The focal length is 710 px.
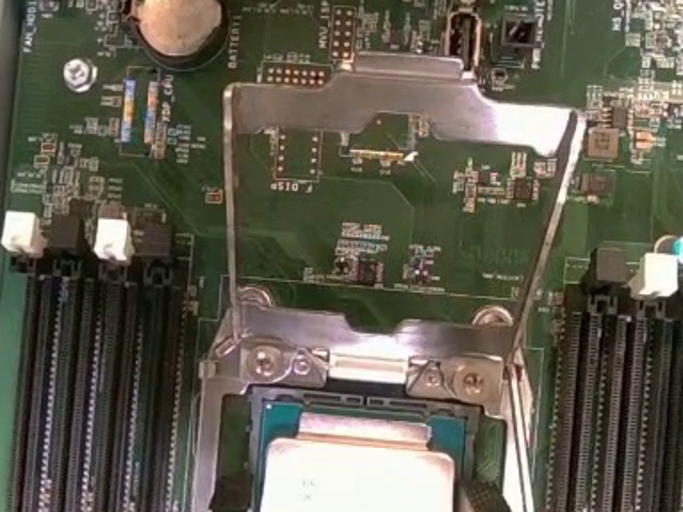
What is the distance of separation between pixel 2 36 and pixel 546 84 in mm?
128

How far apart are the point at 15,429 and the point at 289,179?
0.087 m

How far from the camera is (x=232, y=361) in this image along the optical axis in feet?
0.525

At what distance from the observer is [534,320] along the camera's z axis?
0.164 meters

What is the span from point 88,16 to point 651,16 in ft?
0.435

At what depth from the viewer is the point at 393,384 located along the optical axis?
0.159 metres

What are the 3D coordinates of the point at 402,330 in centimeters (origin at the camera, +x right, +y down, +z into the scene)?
(1.3, 1.7, 16.0)

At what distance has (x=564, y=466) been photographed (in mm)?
160

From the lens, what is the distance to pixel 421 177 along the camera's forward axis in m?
0.166

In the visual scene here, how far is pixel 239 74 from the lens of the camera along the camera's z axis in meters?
0.167

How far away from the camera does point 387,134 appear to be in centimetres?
16.7

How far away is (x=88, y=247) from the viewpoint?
0.502ft

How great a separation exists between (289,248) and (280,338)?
0.021 m

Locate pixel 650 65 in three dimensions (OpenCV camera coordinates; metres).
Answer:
(0.071, -0.044, 0.168)

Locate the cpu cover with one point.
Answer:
(232,223)
